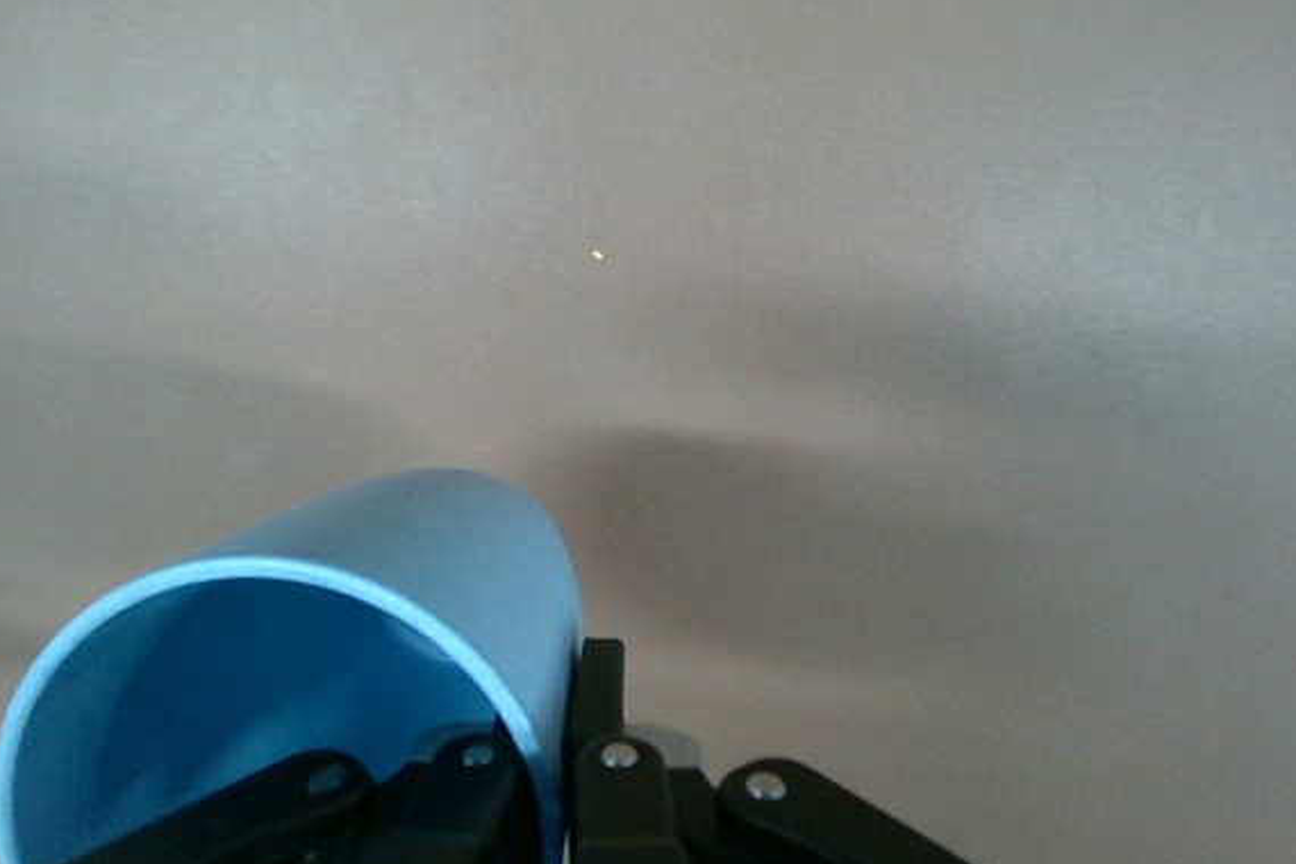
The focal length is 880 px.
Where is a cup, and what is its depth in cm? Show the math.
Position in the image: (394, 610)
Opposite edges: (33, 664), (564, 701)
Size in the image = sqrt((564 - 33)^2 + (701 - 664)^2) = 532 px
Physical size ≈ 7.4 cm
Depth = focal length * physical size / size in the image = 880 * 7.4 / 532 = 12.2 cm
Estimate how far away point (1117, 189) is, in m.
0.293
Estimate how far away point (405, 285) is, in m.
0.300
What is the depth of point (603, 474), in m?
0.310
